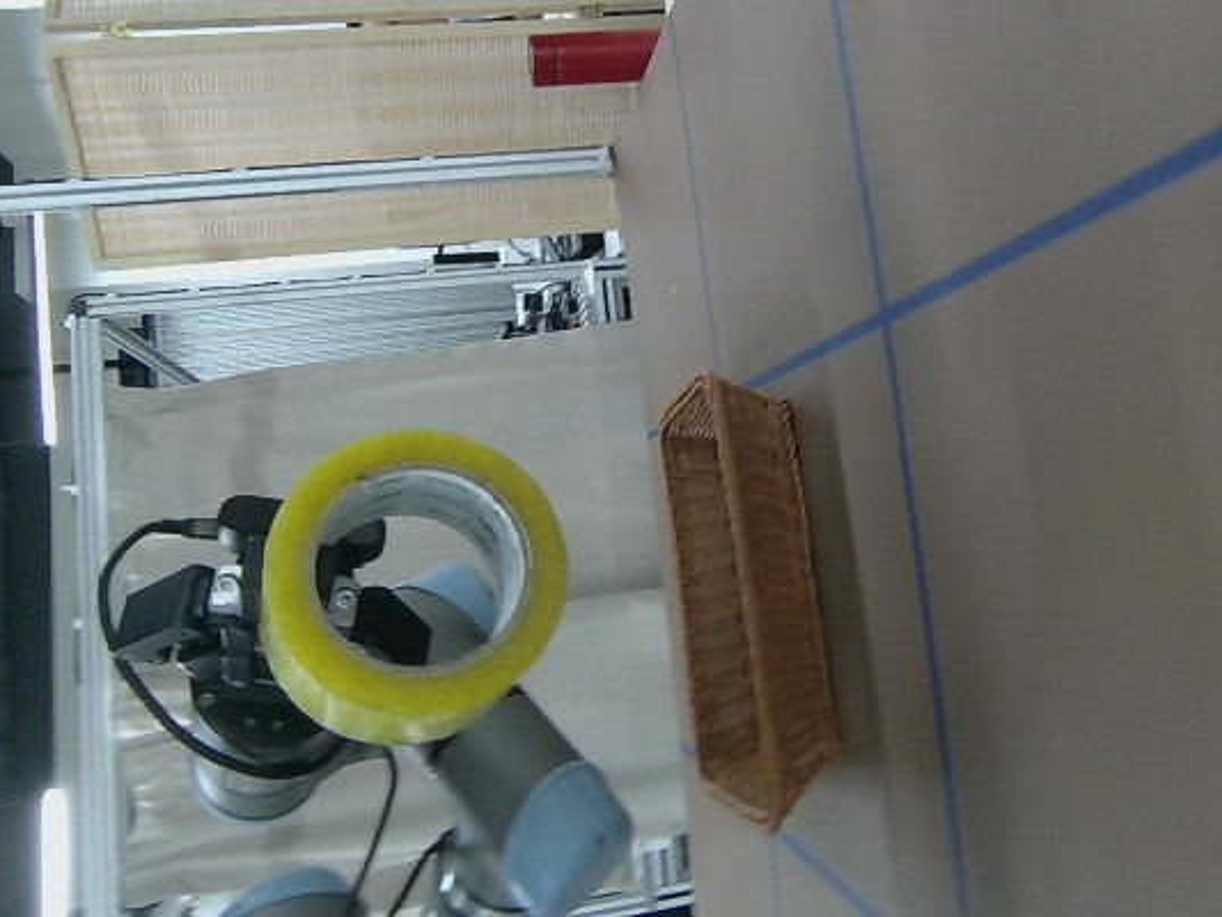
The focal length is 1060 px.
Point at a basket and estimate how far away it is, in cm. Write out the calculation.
Pixel: (727, 445)
Edge pixels: (722, 381), (778, 827)
Size in the image = sqrt((778 - 722)^2 + (827 - 381)^2) = 450 px
Physical size: about 32.2 cm
Depth = focal length * physical size / size in the image = 1060 * 32.2 / 450 = 75.8 cm
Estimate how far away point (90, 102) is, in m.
1.756
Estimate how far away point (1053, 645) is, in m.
0.503
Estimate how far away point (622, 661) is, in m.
1.911
